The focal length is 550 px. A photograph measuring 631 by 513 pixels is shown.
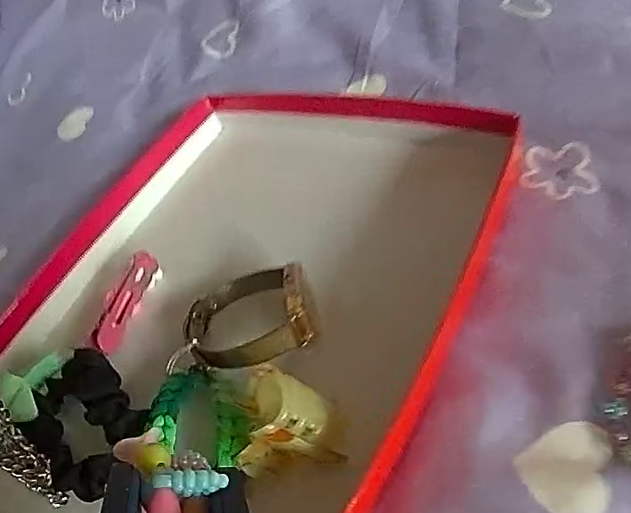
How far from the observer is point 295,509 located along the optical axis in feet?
0.579

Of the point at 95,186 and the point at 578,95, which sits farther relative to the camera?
the point at 95,186

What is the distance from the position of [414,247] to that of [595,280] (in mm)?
86

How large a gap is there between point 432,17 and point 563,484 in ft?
1.042

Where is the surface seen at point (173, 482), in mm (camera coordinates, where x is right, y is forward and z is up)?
(-28, 103, -46)

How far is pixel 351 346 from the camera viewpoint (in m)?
0.223

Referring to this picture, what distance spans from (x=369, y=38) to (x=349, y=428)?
0.936 ft

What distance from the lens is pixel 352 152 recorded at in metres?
0.312

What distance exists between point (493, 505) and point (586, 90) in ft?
0.776

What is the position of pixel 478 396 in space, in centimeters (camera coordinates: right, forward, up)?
(6.2, 19.1, -4.8)

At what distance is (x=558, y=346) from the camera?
0.196m

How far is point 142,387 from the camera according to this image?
0.234m

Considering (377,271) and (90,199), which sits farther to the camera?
(90,199)

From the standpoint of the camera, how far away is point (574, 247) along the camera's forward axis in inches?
8.92

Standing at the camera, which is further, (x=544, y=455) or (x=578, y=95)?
(x=578, y=95)

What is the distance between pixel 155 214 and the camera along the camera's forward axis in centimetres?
32.6

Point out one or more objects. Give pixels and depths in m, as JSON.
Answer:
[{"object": "red box", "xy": [458, 298], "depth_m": 0.196}]

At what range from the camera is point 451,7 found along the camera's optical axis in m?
0.362
